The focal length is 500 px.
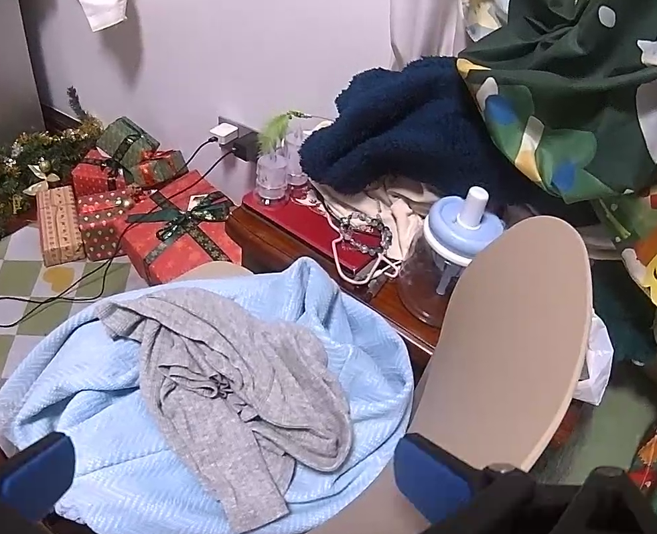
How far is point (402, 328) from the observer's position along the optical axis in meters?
0.564

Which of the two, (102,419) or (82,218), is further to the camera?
(82,218)

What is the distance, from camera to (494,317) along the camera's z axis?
12.66 inches

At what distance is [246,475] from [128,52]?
48.39 inches

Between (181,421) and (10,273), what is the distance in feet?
3.473

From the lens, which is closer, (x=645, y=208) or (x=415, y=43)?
(x=645, y=208)

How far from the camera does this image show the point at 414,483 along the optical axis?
12.3 cm

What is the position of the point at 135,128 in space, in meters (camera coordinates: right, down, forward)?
(-0.510, -0.390, 1.254)

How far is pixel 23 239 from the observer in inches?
48.64

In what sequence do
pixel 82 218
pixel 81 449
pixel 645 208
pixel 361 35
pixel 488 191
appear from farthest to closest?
pixel 82 218, pixel 361 35, pixel 488 191, pixel 645 208, pixel 81 449

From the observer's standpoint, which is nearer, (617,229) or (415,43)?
(617,229)

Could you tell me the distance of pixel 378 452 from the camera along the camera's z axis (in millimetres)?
427

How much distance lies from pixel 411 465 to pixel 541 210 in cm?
45.9

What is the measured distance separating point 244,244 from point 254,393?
297 millimetres

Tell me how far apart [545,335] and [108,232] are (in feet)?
3.748

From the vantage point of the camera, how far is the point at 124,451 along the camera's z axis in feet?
1.168

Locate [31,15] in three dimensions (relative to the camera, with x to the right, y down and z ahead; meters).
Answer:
(-0.966, -0.916, 1.344)

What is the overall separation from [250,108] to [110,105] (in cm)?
61.3

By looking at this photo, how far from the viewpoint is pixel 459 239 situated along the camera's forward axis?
50.7 cm

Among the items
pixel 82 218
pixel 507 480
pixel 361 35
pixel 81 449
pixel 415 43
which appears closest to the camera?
pixel 507 480

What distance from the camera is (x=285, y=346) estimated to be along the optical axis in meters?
0.445

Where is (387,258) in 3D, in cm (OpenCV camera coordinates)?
(7.3, -1.1, 61.3)

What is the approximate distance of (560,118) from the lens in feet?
1.323
